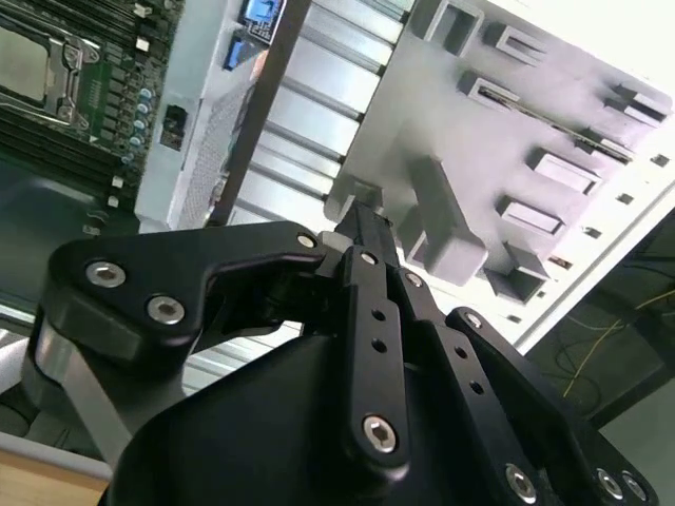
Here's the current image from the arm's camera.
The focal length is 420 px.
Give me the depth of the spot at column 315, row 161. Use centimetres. 36.6
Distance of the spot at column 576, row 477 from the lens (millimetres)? 83
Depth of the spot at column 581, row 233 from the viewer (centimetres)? 39.3
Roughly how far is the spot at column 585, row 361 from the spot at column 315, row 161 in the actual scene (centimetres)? 164.9
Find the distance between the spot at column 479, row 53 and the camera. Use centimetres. 30.8
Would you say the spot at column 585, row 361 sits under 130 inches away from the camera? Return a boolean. True
